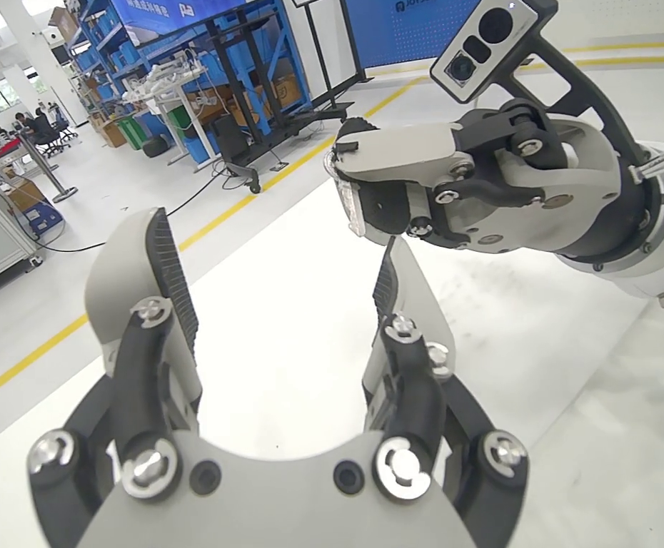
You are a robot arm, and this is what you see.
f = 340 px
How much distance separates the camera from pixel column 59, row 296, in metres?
1.950 metres
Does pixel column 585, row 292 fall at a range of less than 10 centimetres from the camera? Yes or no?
no
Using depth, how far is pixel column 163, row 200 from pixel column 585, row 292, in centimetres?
292.7 centimetres
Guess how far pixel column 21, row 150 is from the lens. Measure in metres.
4.151 metres
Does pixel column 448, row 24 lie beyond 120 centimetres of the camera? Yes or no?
yes
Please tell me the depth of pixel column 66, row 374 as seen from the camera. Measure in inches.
56.2 inches
